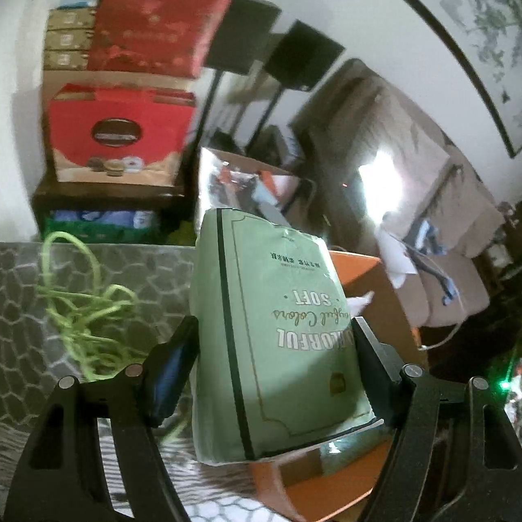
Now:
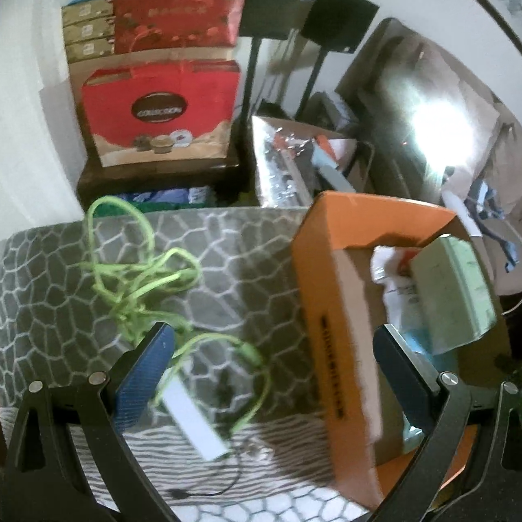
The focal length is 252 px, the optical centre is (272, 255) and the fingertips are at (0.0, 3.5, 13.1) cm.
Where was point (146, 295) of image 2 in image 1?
[91, 322]
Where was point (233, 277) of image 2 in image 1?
[165, 311]
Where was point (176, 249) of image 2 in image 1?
[118, 285]
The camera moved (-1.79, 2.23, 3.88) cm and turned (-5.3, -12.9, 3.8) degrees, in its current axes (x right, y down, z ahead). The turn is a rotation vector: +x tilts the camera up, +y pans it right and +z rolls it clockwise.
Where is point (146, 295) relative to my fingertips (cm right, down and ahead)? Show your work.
Match in image 1: (91, 322)
Lens distortion: too large to triangulate
Depth by eye: about 23.0 cm
Right of the camera: about -12.8 cm
Down from the camera: about 4.1 cm
Offset = (right, down, depth) - fingertips = (-12.8, 4.1, 23.0) - (0.0, 3.5, 13.1) = (-12.8, 0.6, 9.9) cm
Between the fingers? no
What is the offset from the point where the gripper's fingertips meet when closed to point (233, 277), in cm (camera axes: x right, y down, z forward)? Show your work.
Match in image 1: (165, 311)
Lens distortion: too large to triangulate
Depth by eye: about 26.4 cm
Right of the camera = (x - centre x) * depth / focal length = (233 - 272) * 26.4 / 252 = -4.1 cm
Down from the camera = (y - centre y) * depth / focal length = (277 - 255) * 26.4 / 252 = 2.3 cm
Offset = (right, down, depth) - fingertips = (-4.1, 2.3, 26.4) - (0.0, 3.5, 13.1) = (-4.1, -1.2, 13.3) cm
Between the fingers? no
